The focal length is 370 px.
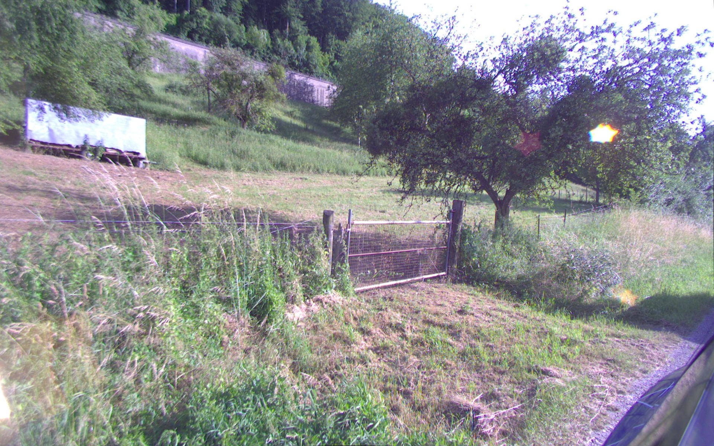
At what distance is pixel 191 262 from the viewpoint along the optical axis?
4.37 meters

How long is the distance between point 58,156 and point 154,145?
18.4 ft

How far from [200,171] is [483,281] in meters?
19.8

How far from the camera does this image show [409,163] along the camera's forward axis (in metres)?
11.1

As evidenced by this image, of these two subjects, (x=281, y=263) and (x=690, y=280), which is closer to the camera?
(x=281, y=263)

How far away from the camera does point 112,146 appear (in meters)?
18.8

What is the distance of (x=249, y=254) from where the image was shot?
15.7 feet

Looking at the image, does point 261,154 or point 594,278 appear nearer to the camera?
point 594,278

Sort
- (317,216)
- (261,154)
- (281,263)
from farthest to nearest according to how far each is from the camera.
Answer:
(261,154)
(317,216)
(281,263)

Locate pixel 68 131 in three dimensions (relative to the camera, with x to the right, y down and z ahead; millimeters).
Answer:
(-13507, -3996, 17556)

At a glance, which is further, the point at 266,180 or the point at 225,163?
the point at 225,163

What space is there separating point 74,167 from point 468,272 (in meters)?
16.5

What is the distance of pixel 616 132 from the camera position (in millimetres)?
9708

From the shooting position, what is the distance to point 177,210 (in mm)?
12265

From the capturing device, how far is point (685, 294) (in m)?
7.01

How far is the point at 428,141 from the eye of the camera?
39.4 ft

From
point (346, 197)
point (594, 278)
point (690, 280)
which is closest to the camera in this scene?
point (594, 278)

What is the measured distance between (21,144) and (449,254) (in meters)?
19.5

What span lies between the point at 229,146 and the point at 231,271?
80.4 ft

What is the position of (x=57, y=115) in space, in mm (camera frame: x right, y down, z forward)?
(-13809, -4672, 17276)

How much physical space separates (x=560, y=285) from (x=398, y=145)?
6.10m

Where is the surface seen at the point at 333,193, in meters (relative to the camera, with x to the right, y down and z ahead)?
(-1.08, -1.38, 21.16)

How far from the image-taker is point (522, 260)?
8261 millimetres
